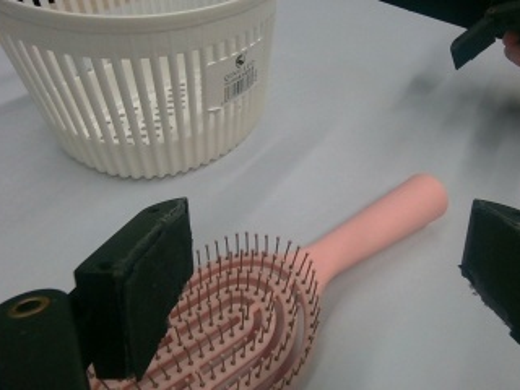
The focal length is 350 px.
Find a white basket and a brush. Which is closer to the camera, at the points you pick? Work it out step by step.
White basket: at (143, 70), depth ~ 17.6 cm
Brush: at (241, 337), depth ~ 15.3 cm
Depths: 15.3 < 17.6
Answer: brush
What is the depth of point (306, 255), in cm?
17.6
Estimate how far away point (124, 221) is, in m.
0.199
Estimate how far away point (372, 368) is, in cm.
16.5
